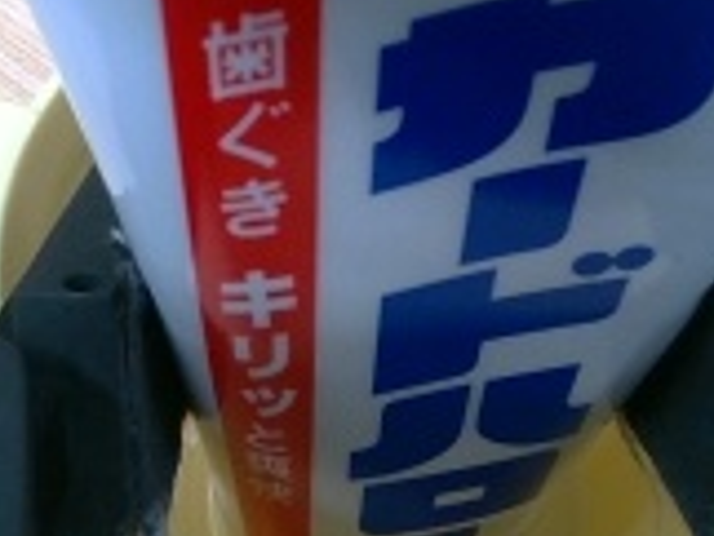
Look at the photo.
Q1. The toothpaste tube at x=450, y=24 — depth? Reply in plain English.
A1. Approximately 0.045 m.

Q2. how far away is the spot at pixel x=441, y=467 from the camera in this shot
Reply in plain English.
A2. 0.086 m.

Q3. Looking at this photo, what's the depth of the spot at pixel x=436, y=250? Reply in plain English.
A3. 0.061 m, roughly.

Q4. The spot at pixel x=516, y=387 and the spot at pixel x=485, y=86: which of them is farther from the lens? Reply in plain English.
A4. The spot at pixel x=516, y=387 is the farther one.

Q5. Is the spot at pixel x=312, y=383 located more distant from the camera compared to the spot at pixel x=325, y=42?
A5. yes

Q6. camera to the spot at pixel x=614, y=268 distance pls
Reply in plain English.
A6. I'd say 0.066 m.

Q7. Distance, the toothpaste tube at x=450, y=24 to the spot at pixel x=485, y=86? Reply in plain English.
A7. My estimate is 0.005 m.

